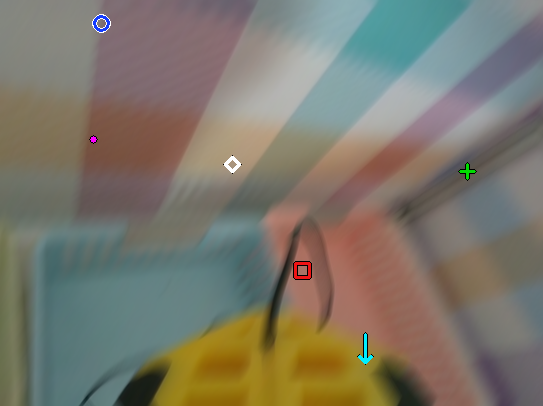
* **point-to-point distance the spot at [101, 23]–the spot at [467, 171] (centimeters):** 60
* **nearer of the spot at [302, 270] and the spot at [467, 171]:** spot at [302, 270]
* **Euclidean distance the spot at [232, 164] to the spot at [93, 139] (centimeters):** 14
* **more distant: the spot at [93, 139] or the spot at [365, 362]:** spot at [93, 139]
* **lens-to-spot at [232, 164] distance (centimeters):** 37
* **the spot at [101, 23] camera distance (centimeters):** 20
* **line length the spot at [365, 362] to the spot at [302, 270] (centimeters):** 40
